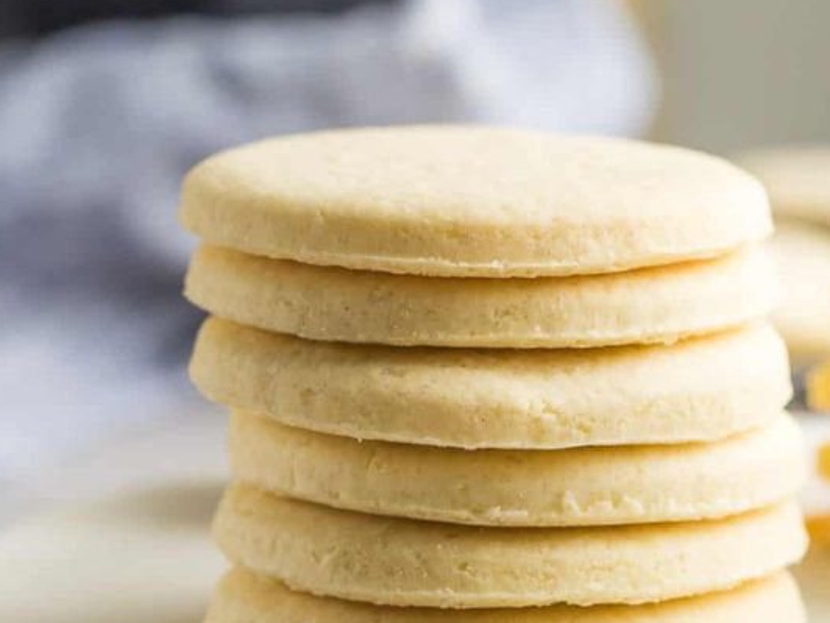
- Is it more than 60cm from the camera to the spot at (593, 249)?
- No.
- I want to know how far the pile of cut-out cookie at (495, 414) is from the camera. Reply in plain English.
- Measured from the camera, the pile of cut-out cookie at (495, 414) is 35.6cm away.
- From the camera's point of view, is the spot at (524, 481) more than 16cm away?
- Yes.
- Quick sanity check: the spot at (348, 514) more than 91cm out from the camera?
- No.
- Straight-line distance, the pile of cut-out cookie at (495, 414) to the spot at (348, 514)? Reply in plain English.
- The actual distance between the pile of cut-out cookie at (495, 414) and the spot at (348, 514) is close to 2.2cm.
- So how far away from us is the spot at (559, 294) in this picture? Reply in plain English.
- The camera's distance to the spot at (559, 294) comes out to 36.0cm.
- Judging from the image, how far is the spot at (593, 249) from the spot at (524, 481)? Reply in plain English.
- As the crow flies, the spot at (593, 249) to the spot at (524, 481) is 2.6cm.
